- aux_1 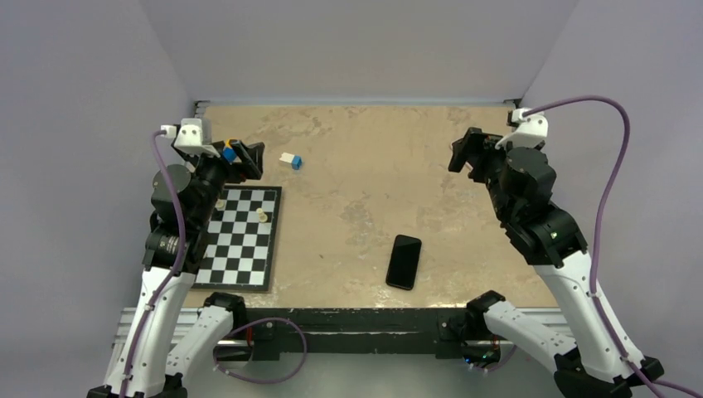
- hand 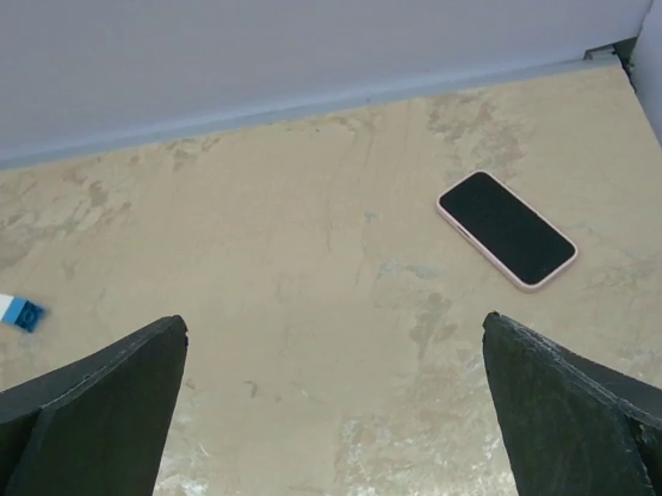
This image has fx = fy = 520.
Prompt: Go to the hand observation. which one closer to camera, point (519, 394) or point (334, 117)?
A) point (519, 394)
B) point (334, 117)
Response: A) point (519, 394)

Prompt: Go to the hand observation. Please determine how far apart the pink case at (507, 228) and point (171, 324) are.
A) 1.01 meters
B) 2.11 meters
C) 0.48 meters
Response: C) 0.48 meters

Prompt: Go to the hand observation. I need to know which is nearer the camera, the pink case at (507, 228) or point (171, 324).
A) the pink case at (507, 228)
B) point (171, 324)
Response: B) point (171, 324)

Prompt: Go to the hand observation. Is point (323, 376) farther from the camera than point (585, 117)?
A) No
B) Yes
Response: A) No

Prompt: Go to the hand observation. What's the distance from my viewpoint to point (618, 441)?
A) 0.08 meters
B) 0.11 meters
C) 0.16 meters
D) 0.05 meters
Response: A) 0.08 meters

